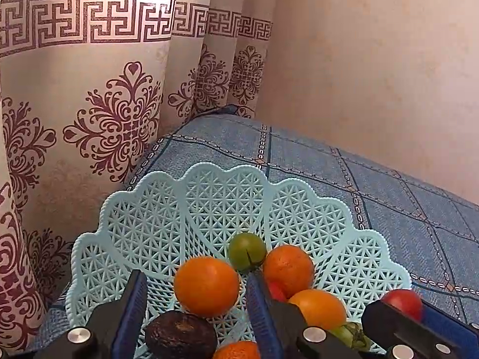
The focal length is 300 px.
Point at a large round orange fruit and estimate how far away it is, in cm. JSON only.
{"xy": [204, 283], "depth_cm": 17.3}
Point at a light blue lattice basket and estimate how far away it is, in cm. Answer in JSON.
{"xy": [155, 225], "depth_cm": 21.4}
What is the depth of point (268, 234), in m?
0.243
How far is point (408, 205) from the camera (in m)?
0.361
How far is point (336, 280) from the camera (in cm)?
21.1
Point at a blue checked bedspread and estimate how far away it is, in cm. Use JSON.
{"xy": [449, 272], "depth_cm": 25.6}
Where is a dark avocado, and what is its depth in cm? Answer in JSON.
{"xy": [179, 339], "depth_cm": 14.7}
